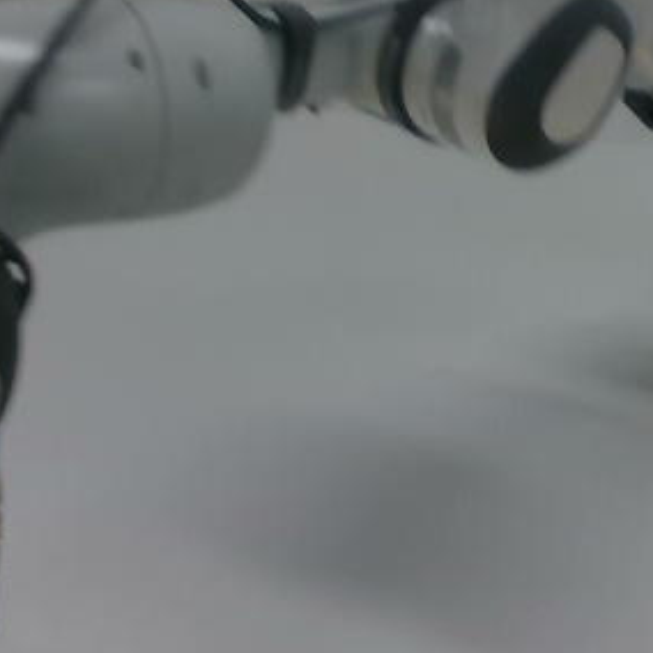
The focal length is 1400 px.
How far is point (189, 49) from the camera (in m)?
0.619
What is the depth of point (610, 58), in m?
0.782
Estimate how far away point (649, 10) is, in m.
0.817
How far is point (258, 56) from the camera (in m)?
0.650
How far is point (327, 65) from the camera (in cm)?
81.8
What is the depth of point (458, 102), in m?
0.780
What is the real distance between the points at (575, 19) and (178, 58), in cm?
24.7
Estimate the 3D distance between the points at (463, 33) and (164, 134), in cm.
22.3
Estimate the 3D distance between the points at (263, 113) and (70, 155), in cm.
9.7
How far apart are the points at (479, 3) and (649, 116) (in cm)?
26.9
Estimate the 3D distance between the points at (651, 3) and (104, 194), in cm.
36.0
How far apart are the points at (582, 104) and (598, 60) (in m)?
0.026
